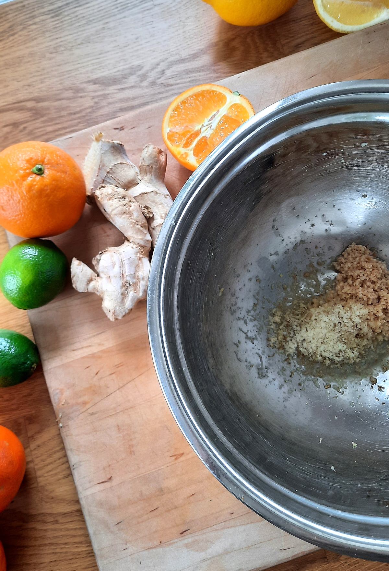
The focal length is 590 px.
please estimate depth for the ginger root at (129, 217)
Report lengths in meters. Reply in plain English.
Close to 0.443 m.

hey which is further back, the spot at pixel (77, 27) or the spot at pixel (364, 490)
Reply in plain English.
Probably the spot at pixel (77, 27).

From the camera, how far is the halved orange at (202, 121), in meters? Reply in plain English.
The halved orange at (202, 121) sits about 0.458 m away.

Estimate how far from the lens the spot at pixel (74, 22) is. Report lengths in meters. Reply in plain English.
Close to 0.498 m.

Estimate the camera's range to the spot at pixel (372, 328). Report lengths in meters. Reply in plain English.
Maybe 0.463 m.

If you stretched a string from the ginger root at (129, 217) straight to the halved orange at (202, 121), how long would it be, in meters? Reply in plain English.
0.094 m

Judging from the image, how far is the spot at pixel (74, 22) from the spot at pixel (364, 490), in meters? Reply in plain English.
About 0.433 m, straight-line.

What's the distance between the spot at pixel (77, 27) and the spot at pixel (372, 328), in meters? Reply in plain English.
Straight line: 0.346 m.

